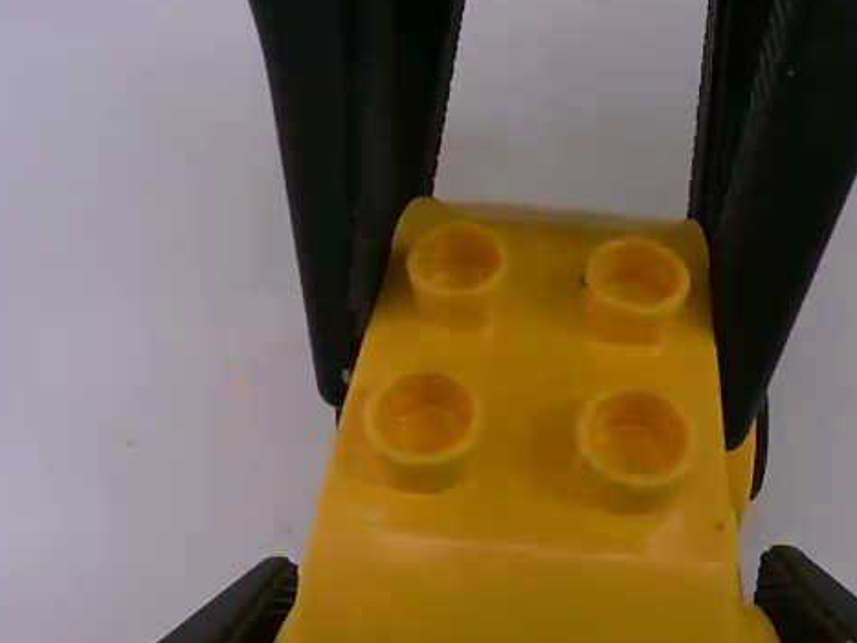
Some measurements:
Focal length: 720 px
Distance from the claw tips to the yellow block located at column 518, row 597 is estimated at 0.04 meters.
